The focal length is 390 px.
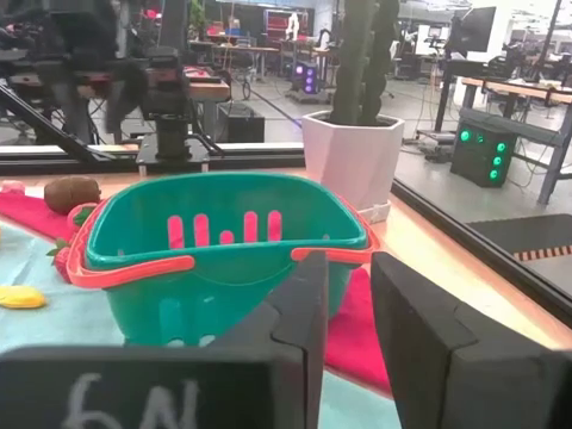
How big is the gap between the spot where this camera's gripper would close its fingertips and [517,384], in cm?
6.7

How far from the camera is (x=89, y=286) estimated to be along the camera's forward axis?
25.8 cm

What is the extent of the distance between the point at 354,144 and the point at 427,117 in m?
3.854

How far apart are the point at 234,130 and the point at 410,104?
2.609m

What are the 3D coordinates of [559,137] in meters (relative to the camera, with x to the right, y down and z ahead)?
(1.953, -0.548, 2.580)

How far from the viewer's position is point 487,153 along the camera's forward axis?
2909 millimetres

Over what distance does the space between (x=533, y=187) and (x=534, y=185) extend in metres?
0.049

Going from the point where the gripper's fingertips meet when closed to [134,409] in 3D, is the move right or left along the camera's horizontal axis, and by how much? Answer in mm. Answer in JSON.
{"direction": "left", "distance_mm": 32}

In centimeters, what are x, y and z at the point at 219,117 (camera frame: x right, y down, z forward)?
(-39.3, -58.5, 232.5)

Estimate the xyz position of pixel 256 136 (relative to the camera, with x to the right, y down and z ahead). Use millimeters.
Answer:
(-177, -488, 2400)

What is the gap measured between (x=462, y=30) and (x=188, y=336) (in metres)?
3.813

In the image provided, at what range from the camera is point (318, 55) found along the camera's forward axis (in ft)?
14.930

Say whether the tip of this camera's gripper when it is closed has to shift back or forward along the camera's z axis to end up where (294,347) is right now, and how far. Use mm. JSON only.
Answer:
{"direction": "back", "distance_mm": 51}

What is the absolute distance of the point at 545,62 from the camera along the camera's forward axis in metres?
2.829

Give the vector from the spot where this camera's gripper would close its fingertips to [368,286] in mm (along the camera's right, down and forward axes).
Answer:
(71, 60, 298)

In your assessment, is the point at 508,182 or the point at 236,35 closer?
the point at 508,182

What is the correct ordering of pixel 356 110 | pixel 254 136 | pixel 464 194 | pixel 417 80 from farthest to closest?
pixel 417 80 > pixel 464 194 > pixel 254 136 > pixel 356 110

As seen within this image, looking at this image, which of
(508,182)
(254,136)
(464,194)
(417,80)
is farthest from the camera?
(417,80)

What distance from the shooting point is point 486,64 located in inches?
121.14

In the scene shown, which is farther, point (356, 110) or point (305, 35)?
point (305, 35)

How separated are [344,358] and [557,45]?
3.797 metres

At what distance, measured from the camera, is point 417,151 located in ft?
12.233

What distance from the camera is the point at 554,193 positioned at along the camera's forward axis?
290.2 cm

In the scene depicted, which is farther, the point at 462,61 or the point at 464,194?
the point at 462,61

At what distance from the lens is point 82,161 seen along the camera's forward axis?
68.8 centimetres

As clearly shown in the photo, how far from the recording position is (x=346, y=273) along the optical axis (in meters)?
0.316

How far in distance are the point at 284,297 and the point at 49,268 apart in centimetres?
42.6
